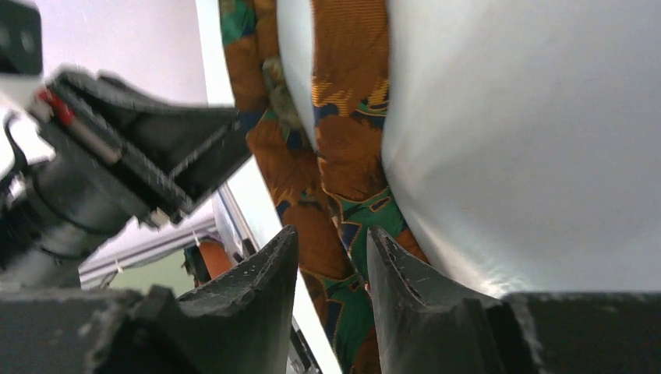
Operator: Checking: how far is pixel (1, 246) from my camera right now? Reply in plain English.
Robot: In camera coordinates, pixel (1, 246) has a depth of 192 mm.
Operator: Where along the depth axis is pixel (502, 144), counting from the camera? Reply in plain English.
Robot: In this image, the depth of pixel (502, 144) is roughly 98 mm.
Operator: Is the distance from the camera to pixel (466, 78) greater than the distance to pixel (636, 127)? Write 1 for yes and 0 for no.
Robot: 1
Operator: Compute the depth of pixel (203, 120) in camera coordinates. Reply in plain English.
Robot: The camera sees pixel (203, 120) at a depth of 203 mm.
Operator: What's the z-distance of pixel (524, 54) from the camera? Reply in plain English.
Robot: The range from the camera to pixel (524, 54) is 84 mm.
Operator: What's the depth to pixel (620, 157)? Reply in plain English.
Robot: The photo places pixel (620, 157) at a depth of 74 mm.
